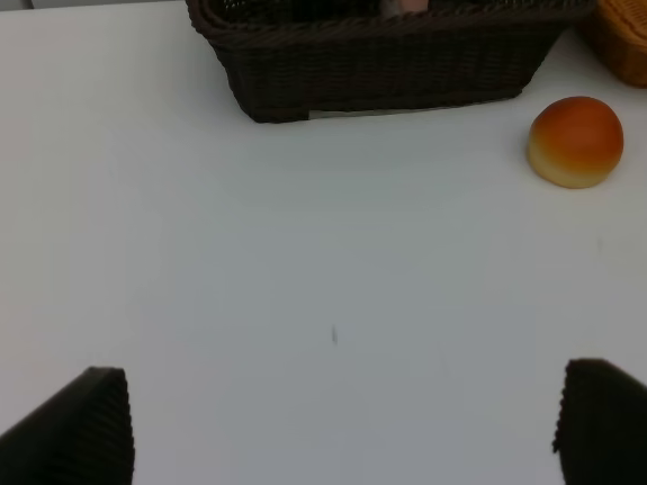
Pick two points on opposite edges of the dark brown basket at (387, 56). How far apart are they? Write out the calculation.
Real size ~ 26.1 cm
Edge pixels: (200, 34), (560, 34)
Size in the image = 560 - 200 = 360 px
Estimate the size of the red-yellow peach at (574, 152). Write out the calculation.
Real size ~ 6.7 cm
Edge pixels: (574, 97), (574, 188)
Size in the image = 188 - 97 = 91 px
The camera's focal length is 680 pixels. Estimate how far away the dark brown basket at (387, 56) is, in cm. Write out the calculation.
Distance from the camera = focal length * real size / size in the image = 680 * 26.1 / 360 = 49.3 cm
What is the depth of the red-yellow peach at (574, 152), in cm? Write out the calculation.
Distance from the camera = focal length * real size / size in the image = 680 * 6.7 / 91 = 50.1 cm
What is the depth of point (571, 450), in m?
0.112
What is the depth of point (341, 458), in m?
0.378
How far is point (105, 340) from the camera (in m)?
0.420
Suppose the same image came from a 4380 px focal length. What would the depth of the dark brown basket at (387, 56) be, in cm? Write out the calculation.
Distance from the camera = focal length * real size / size in the image = 4380 * 26.1 / 360 = 317.6 cm
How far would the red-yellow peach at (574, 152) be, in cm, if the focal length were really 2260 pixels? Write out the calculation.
Distance from the camera = focal length * real size / size in the image = 2260 * 6.7 / 91 = 166.4 cm
